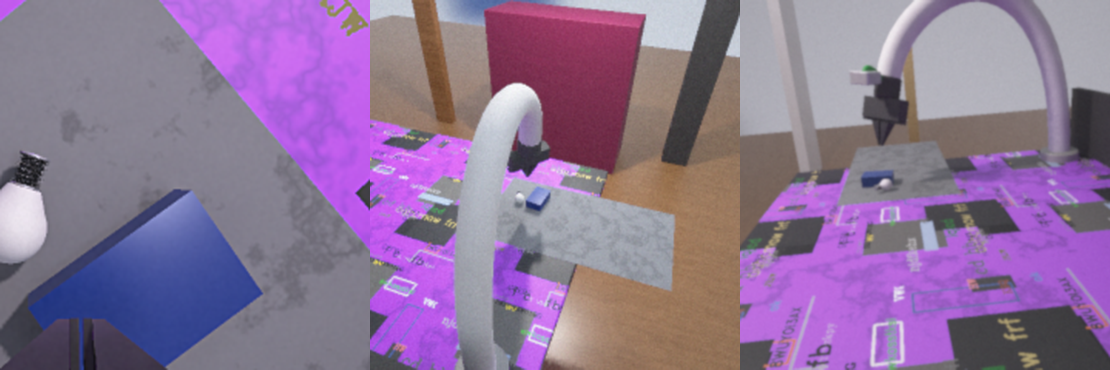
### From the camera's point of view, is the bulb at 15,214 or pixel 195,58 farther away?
pixel 195,58

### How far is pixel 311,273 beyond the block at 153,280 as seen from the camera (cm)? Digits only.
4.1

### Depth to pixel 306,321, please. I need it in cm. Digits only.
24.0

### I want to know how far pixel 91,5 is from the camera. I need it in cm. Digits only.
21.6

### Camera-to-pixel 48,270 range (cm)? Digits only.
21.4

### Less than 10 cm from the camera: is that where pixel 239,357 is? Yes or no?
No.

